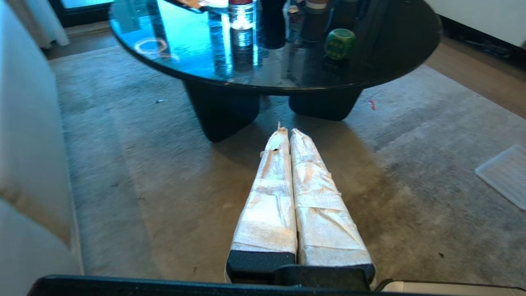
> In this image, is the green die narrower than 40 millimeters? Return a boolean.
False
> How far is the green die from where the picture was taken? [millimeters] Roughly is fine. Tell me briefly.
Estimated at 556 millimeters.
